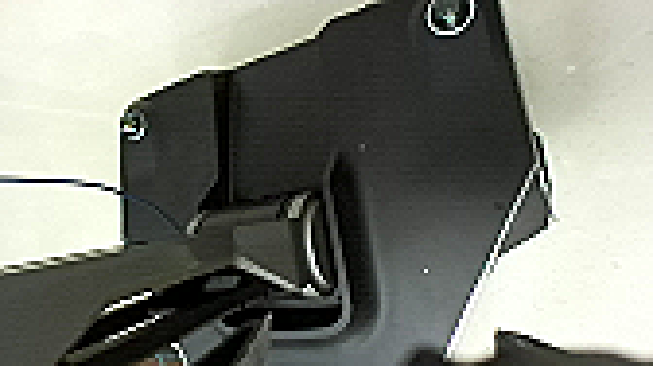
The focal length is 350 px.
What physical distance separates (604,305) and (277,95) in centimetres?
63.0

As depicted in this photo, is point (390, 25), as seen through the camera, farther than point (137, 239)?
No

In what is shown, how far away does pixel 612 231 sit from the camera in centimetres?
57.0

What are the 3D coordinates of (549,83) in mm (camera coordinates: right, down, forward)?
(386, -171, 602)

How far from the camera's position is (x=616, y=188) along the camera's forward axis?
56.9 cm

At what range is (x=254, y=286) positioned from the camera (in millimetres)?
341

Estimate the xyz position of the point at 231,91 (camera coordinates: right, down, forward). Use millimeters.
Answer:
(-159, -153, 589)

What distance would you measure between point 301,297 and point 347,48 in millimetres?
327

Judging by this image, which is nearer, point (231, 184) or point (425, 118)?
point (425, 118)

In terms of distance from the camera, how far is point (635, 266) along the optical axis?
1.829 ft

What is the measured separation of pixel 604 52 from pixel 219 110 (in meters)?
0.636

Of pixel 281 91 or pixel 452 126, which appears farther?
pixel 281 91

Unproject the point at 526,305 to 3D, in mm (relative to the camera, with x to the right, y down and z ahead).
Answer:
(350, 214, 609)

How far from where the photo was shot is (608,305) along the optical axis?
1.866 feet

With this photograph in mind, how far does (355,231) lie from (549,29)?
1.673 feet

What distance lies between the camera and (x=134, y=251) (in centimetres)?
23.7

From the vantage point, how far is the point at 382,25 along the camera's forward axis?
441 millimetres

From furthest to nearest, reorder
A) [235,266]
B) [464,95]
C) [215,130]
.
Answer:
[215,130], [464,95], [235,266]

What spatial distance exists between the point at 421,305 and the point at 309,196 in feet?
0.568

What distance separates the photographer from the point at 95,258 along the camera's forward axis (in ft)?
0.696

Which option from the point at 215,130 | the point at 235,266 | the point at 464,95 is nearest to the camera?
the point at 235,266

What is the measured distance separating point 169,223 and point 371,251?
348 millimetres

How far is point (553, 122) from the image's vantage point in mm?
601
